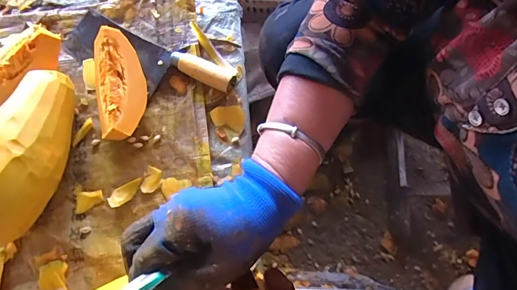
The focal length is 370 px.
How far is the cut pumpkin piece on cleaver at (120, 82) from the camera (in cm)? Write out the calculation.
Edges: (113, 28), (121, 140)
Real span: about 15.7 cm
Span in the image = sqrt((121 - 113)^2 + (140 - 28)^2) = 112 px
Depth = focal length * real span / span in the image = 370 * 15.7 / 112 = 51.9 cm
